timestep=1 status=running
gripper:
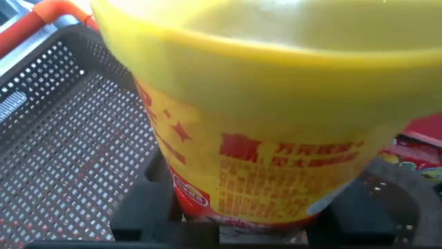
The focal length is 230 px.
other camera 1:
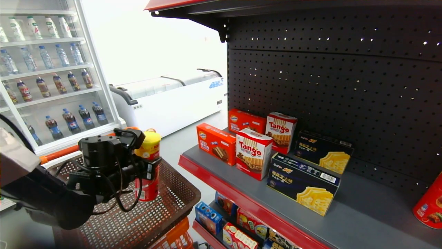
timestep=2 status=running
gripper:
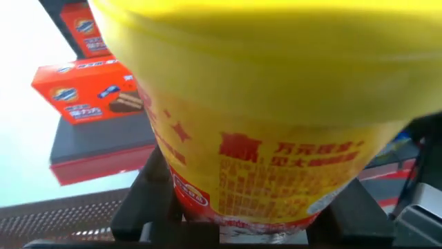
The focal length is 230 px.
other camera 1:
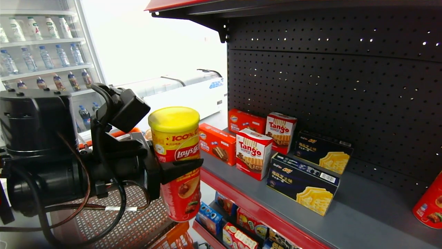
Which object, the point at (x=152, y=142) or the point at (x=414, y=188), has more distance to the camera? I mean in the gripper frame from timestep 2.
point at (x=414, y=188)
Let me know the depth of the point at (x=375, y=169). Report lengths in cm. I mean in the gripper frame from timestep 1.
20.3
